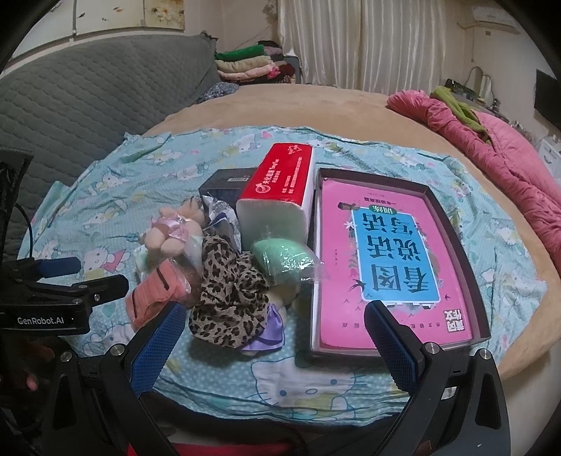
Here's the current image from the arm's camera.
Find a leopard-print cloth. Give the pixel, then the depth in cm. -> (228,281), 17.4 cm
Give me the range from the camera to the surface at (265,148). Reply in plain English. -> The depth is 51.3 cm.
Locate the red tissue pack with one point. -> (280,188)
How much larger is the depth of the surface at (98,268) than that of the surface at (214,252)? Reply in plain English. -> The gap is 8.1 cm.
